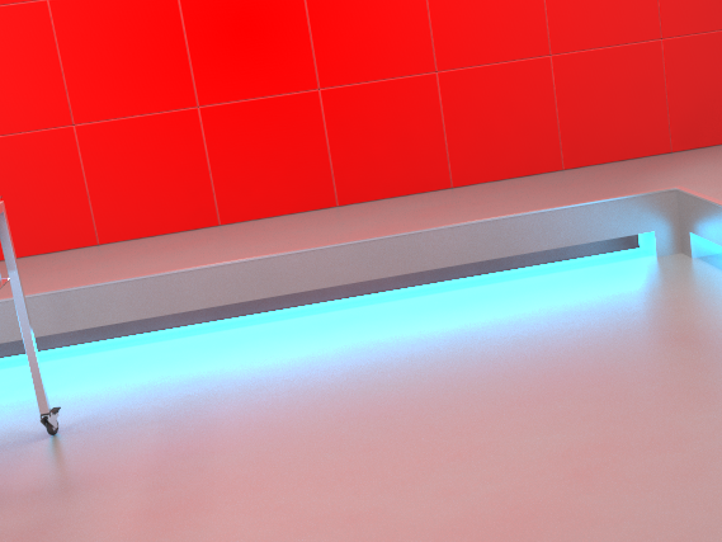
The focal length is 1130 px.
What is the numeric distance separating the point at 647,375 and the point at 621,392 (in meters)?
0.14

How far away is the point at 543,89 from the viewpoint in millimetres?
4788

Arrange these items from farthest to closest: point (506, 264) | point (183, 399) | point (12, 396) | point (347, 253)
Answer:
point (506, 264), point (347, 253), point (12, 396), point (183, 399)

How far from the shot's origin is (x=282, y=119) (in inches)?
185

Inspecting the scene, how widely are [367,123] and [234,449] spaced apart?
2.15m

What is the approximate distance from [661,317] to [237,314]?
5.29 feet

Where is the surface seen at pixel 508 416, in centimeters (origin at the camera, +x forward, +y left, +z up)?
(283, -37, -37)

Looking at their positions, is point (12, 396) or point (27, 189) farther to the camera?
point (27, 189)

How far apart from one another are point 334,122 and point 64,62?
3.61 ft

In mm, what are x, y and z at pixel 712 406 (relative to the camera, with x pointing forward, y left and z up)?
(2675, -851, -329)

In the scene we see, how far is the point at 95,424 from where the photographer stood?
328 centimetres

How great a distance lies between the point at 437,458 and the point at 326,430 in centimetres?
40

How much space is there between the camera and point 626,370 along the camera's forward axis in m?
3.02

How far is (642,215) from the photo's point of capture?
411 cm

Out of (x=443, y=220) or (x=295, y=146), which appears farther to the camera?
(x=295, y=146)

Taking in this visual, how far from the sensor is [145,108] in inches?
183

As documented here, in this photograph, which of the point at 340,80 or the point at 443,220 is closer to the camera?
the point at 443,220

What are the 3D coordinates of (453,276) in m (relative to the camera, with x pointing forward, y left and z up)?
(4.30, -0.36, -0.02)

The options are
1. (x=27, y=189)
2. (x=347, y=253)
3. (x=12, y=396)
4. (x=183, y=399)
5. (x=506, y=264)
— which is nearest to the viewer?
(x=183, y=399)

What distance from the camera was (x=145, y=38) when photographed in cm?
459

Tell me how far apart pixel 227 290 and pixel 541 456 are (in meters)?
1.74

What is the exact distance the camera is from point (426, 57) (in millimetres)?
4713

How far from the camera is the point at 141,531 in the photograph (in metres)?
2.52
